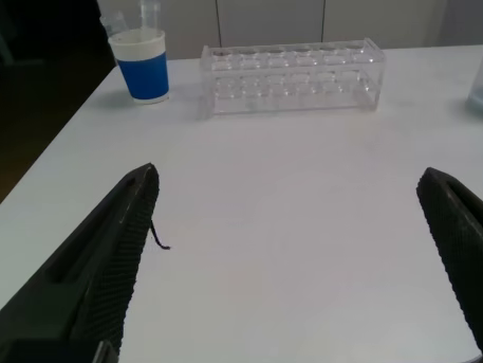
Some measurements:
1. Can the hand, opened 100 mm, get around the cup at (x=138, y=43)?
yes
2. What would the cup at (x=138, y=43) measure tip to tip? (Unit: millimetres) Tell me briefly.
It's about 101 mm long.
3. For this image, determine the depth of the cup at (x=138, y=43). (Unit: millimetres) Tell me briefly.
Somewhere near 454 mm.
